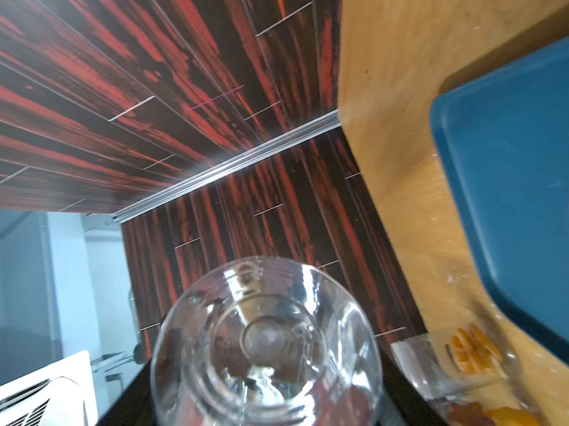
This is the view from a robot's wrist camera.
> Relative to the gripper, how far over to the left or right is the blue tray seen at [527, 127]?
17.7 centimetres right
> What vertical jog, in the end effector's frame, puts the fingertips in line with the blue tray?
5.1 centimetres up
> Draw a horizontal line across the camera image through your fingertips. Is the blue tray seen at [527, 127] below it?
no
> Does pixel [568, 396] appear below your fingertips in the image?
yes
